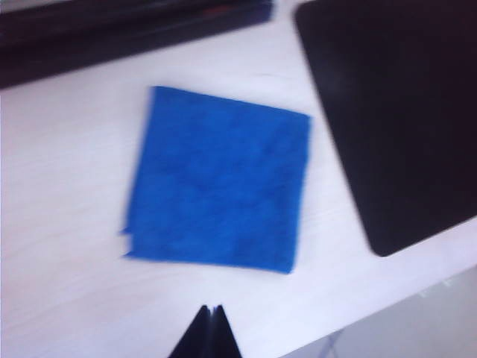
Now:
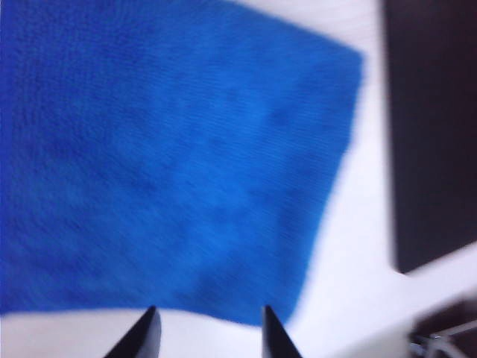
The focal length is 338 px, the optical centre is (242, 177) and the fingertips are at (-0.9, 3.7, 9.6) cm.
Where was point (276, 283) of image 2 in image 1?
[280, 244]
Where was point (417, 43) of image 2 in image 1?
[342, 108]
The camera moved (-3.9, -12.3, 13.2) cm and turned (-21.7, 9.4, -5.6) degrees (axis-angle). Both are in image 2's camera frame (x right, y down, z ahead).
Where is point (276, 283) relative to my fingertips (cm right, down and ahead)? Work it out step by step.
Same point in image 1: (280, 244)
Lens distortion: small
Without the rotation = (280, 244) rotated by (21.7, -9.4, 5.6) degrees = (223, 115)
Disparity in y = 115 − 283 = -168 px
Pixels from centre = 115 − 177 = -62 px
Depth = (focal length × move down − pixels from centre × move ahead) / disparity = (338 × (-12.3) − (-62) × 13.2) / (-168) = (-4157.4 − (-818.4)) / (-168) = -3339 / (-168) = 19.9 cm
Right of the camera = (x − centre x) × depth / focal length = (276 − 242) × 19.9 / 338 = 2.0 cm
Down from the camera = (y − centre y) × depth / focal length = (283 − 177) × 19.9 / 338 = 6.2 cm
From the fingertips = (right, down, depth) − fingertips = (2.0, 6.2, 19.9) − (-0.9, 3.7, 9.6) = (2.9, 2.5, 10.3) cm
Between the fingers? no
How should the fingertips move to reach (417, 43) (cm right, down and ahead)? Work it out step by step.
Same point in image 1: (342, 108)
Lens distortion: small
Without the rotation = (342, 108) rotated by (21.7, -9.4, 5.6) degrees = (308, -29)
Disparity in x = 308 − 417 = -109 px
Pixels from centre = 308 − 242 = 66 px
Depth = (focal length × move right − pixels from centre × move ahead) / disparity = (338 × (-3.9) − 66 × 13.2) / (-109) = (-1318.2 − 871.2) / (-109) = -2189.4 / (-109) = 20.1 cm
Right of the camera = (x − centre x) × depth / focal length = (417 − 242) × 20.1 / 338 = 10.4 cm
Down from the camera = (y − centre y) × depth / focal length = (43 − 177) × 20.1 / 338 = -8.0 cm
From the fingertips = (right, down, depth) − fingertips = (10.4, -8.0, 20.1) − (-0.9, 3.7, 9.6) = (11.3, -11.7, 10.5) cm
Between the fingers? no
